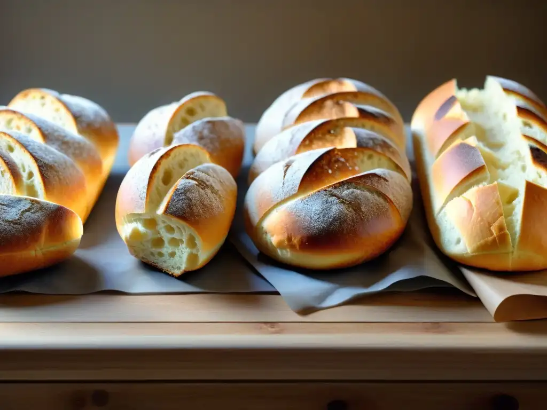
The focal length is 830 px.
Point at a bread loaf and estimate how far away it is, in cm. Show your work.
Location: (329, 176)
Edges: (310, 268), (349, 80)
Apparent size = sqrt((349 - 310)^2 + (268 - 80)^2) = 192 px
Actual size ≈ 15.0 cm
Depth = focal length * actual size / apparent size = 830 * 15.0 / 192 = 64.8 cm
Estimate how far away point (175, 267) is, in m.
0.621
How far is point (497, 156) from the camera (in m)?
0.685
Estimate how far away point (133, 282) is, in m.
0.616
